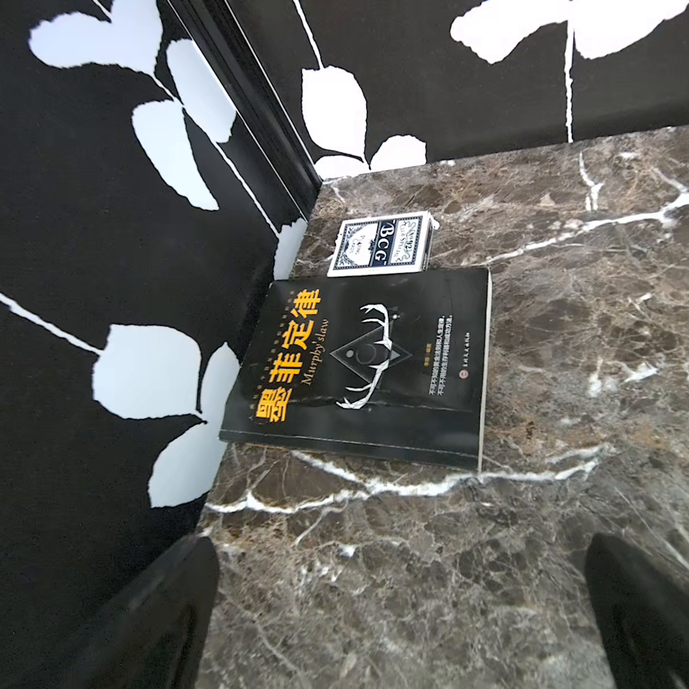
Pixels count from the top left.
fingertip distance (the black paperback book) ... 21cm
